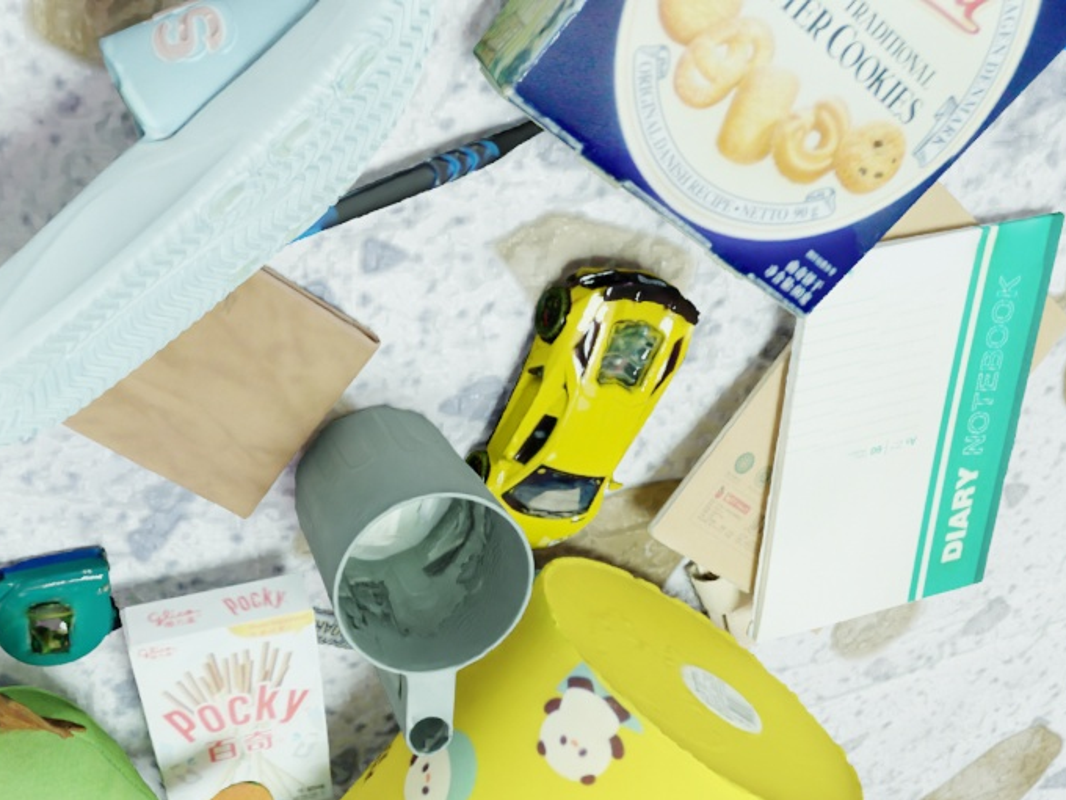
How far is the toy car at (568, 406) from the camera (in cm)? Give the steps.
Opposite edges: (674, 285), (531, 543)
Real size ≈ 13.5 cm
Size in pixels = sqrt((674 - 531)^2 + (543 - 285)^2) = 295 px
Focal length ≈ 1440 px
Distance from the camera = focal length * real size / size in pixels = 1440 * 13.5 / 295 = 65.9 cm
